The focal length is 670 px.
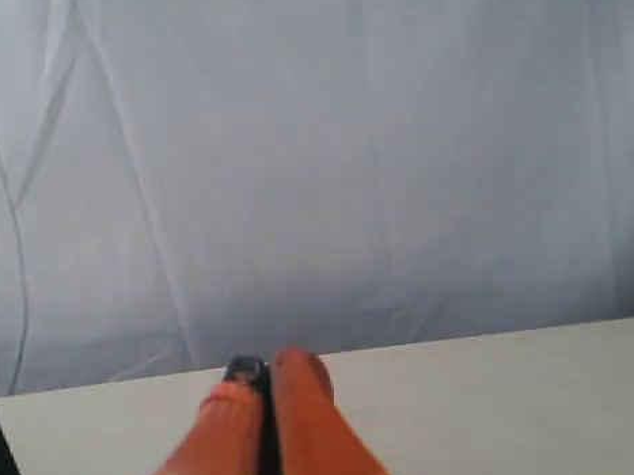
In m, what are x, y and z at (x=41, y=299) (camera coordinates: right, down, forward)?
(-0.329, 0.074, 0.784)

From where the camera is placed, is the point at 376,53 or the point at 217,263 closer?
the point at 376,53

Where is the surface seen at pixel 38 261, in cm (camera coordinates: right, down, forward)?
(-32.4, 2.8, 76.4)

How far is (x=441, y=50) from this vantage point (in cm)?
64.8

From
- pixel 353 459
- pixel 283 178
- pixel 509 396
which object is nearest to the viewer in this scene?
pixel 353 459

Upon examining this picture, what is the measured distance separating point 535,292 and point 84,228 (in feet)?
1.648

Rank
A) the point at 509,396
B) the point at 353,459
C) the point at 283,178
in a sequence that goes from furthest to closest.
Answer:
the point at 283,178
the point at 509,396
the point at 353,459

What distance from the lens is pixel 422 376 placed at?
66.1cm

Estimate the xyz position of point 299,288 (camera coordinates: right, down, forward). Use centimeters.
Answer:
(-2.0, 5.8, 75.9)

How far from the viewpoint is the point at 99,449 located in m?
0.640

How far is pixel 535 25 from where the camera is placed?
0.635 m

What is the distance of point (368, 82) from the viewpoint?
2.174 feet

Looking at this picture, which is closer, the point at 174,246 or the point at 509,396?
the point at 509,396

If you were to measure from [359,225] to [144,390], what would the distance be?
29.2cm

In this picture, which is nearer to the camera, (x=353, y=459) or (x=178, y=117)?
(x=353, y=459)

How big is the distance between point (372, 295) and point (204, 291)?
7.56 inches

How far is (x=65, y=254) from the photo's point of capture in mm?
758

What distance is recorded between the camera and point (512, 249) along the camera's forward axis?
2.380 feet

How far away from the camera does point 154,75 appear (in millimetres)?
670

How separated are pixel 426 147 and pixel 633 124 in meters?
0.193

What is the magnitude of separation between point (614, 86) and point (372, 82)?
22.5 centimetres

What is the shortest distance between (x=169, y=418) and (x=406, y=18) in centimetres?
45.4

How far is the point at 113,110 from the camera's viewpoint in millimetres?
687
